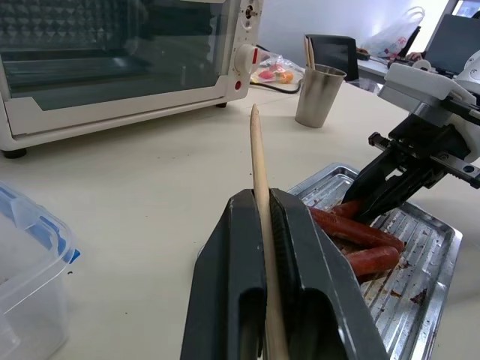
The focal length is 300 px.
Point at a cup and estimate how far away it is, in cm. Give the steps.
Location: (322, 82)
Endpoints: (303, 124), (328, 66)
Span in pixels = √((328 − 303)² + (124 − 66)²) = 63 px
Actual span ≈ 10.5 cm
Distance from the camera = focal length × actual span ÷ span in pixels = 300 × 10.5 ÷ 63 = 50.0 cm
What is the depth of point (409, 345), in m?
0.186
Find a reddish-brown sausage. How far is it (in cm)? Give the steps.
Location: (340, 228)
Endpoints: (352, 241), (358, 223)
Span in pixels = √((358 − 352)² + (241 − 223)²) = 19 px
Actual span ≈ 1.7 cm
Distance from the camera = focal length × actual span ÷ span in pixels = 300 × 1.7 ÷ 19 = 26.8 cm
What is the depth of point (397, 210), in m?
0.309
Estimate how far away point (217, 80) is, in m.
0.419
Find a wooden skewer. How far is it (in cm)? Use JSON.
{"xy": [275, 346], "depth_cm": 6.4}
